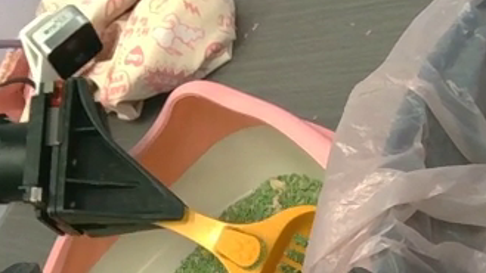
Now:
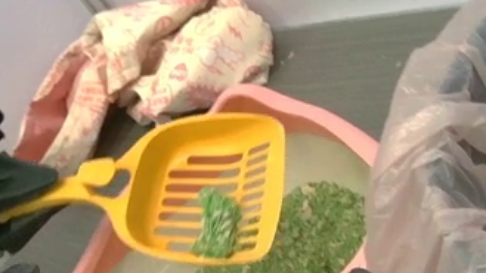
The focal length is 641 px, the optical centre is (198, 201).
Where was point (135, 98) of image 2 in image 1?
[92, 86]
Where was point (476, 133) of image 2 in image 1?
[433, 203]
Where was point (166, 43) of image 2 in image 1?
[120, 24]
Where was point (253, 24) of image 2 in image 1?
out of view
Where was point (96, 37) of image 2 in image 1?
hidden
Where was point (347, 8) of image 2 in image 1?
out of view
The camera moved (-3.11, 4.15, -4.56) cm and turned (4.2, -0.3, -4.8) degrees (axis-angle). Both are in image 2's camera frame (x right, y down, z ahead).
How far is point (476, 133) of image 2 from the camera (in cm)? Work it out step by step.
In image 1: (433, 203)
Lens distortion: small
Corrected for the turn = (433, 203) rotated by (-4.2, 0.3, 4.8) degrees = (435, 270)
Shift in y = 270 − 133 = 137 px
Pixels from centre = 270 − 201 = 69 px
Depth = (focal length × move down − pixels from centre × move ahead) ÷ shift = (641 × 4.15 − 69 × (-4.56)) ÷ 137 = (2660.15 − (-314.64)) ÷ 137 = 2974.79 ÷ 137 = 21.7 cm
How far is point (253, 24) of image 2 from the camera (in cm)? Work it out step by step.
In image 1: out of view, so can't triangulate
Estimated depth ≈ 77.2 cm
